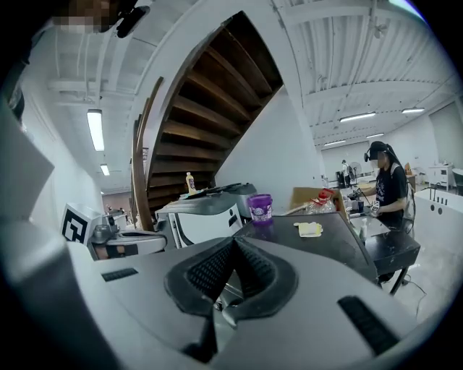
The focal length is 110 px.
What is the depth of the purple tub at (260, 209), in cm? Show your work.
Physical size ≈ 13.7 cm
Opposite edges: (249, 210), (271, 208)
Apparent size = √((271 - 249)² + (210 - 208)²) = 22 px
Distance = focal length × physical size / apparent size = 110 × 13.7 / 22 = 68.5 cm
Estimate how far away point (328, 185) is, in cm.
463.8
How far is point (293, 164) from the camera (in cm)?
146.1
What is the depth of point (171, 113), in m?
0.902
